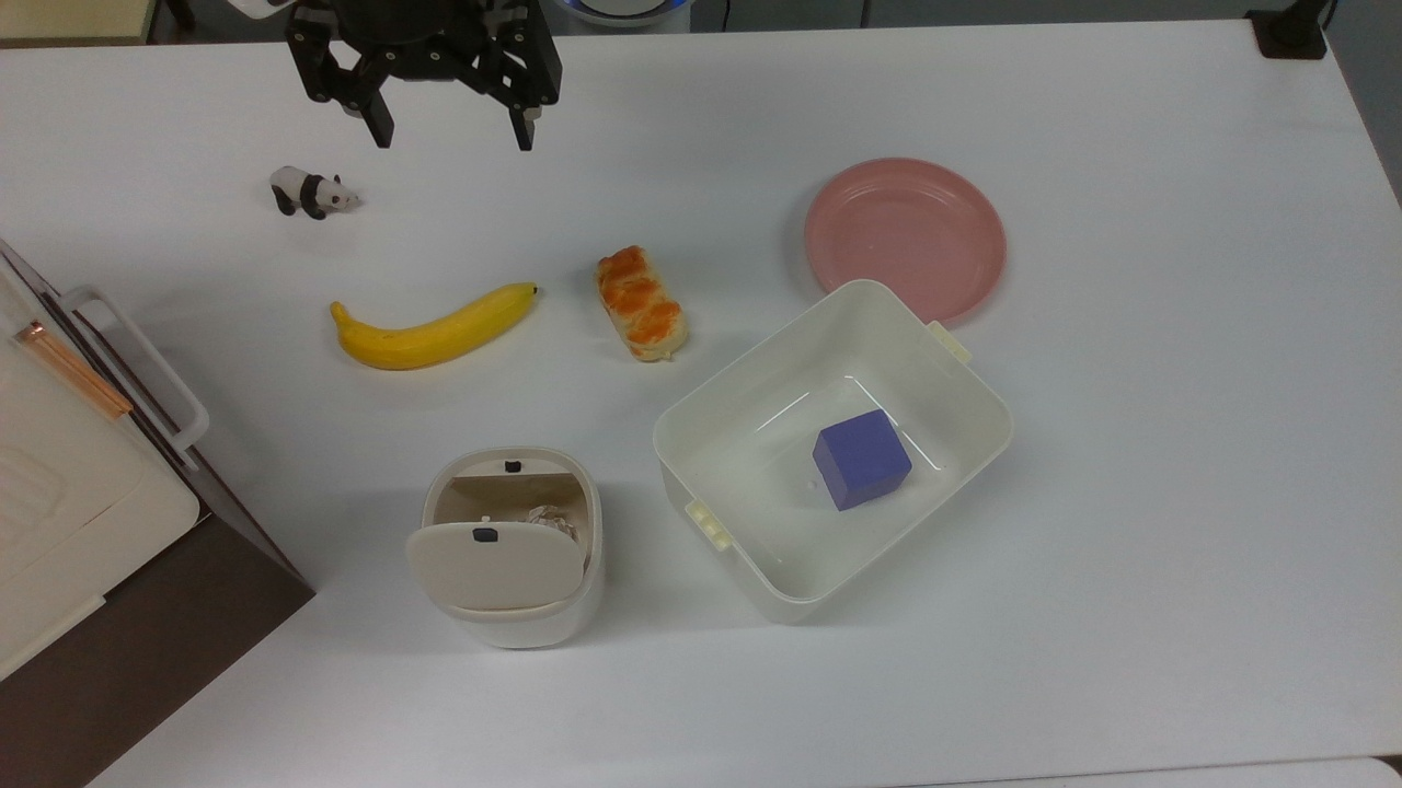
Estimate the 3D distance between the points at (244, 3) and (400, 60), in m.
0.12
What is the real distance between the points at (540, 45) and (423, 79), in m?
0.07
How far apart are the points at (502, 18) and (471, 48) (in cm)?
2.5
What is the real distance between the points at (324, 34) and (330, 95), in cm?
4.4
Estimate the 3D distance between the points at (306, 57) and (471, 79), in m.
0.10
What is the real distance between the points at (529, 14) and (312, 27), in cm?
12.4
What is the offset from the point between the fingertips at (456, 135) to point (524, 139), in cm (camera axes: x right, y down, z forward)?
4.7, 0.7, -1.5
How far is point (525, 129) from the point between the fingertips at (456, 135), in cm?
5.1
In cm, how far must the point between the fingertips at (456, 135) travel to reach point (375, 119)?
5.1
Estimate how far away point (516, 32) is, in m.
0.54
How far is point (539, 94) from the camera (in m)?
0.58
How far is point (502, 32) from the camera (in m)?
0.55
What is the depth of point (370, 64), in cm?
55.8
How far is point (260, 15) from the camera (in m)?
0.45
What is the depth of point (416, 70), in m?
0.57
